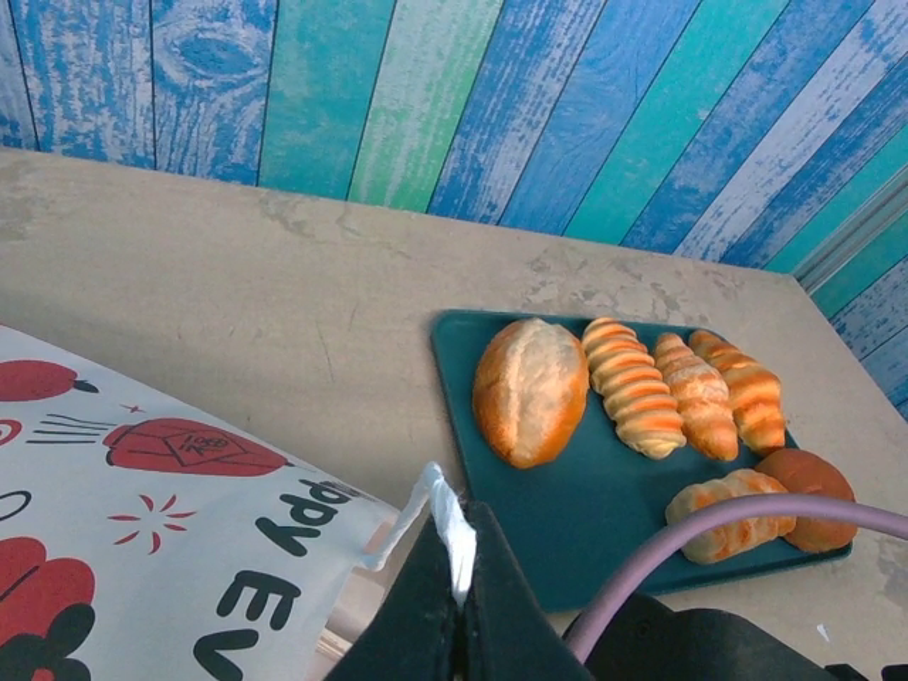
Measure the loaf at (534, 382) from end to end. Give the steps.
Physical size ≈ 12.2 cm
Edge pixels: (494, 452), (565, 329)
Size in the image = √((565 − 494)² + (452 − 329)²) = 142 px
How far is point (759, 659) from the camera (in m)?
0.145
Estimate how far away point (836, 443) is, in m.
0.622
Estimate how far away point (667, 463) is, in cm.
50.2
